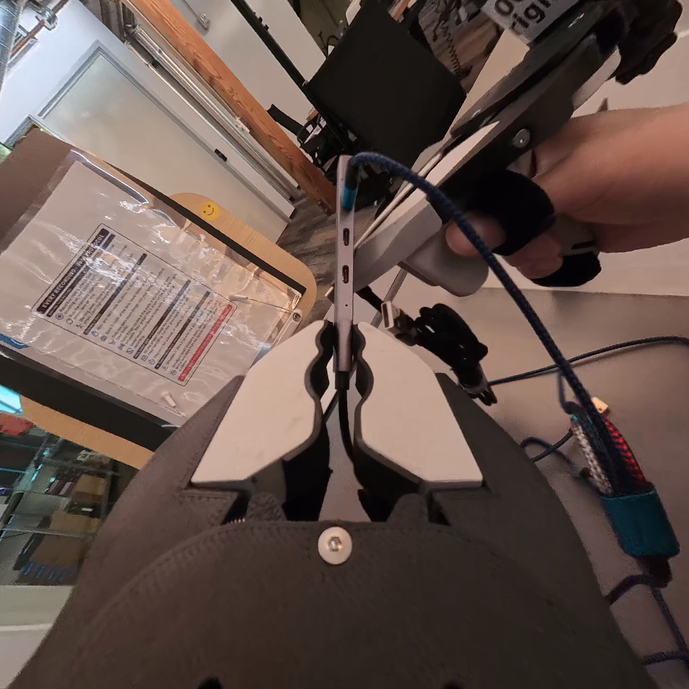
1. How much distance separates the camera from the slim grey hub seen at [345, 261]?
From the viewpoint of this photo, the slim grey hub seen at [345, 261] is 12.6 cm away.
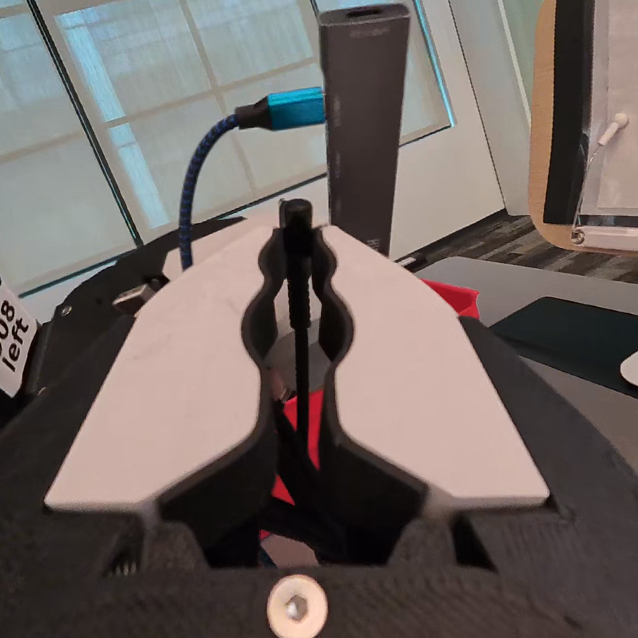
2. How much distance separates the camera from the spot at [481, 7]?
From the viewpoint of this photo, the spot at [481, 7] is 297.1 cm away.
